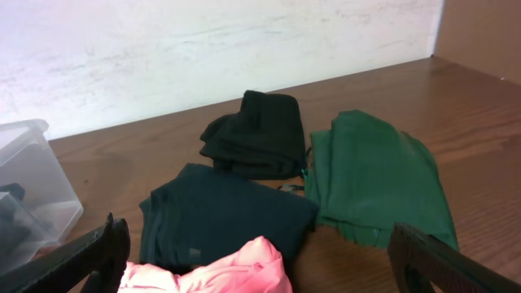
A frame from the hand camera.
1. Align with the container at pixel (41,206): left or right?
Left
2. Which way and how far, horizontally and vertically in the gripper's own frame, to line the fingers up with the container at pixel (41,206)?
Left 27.3 cm; down 13.4 cm
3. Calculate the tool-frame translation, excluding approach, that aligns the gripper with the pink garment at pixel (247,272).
Left 0.9 cm; down 10.4 cm
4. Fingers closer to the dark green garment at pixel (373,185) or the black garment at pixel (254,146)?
The dark green garment
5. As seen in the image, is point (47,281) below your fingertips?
Yes
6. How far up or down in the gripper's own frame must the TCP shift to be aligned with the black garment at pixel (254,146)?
Down 7.3 cm
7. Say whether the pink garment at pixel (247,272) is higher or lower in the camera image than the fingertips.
Lower
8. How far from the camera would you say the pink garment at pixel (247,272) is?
Around 20.6 cm
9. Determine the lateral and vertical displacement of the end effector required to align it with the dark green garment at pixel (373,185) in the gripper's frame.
Right 11.4 cm; down 7.4 cm
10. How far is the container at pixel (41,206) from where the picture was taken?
Around 32.7 cm
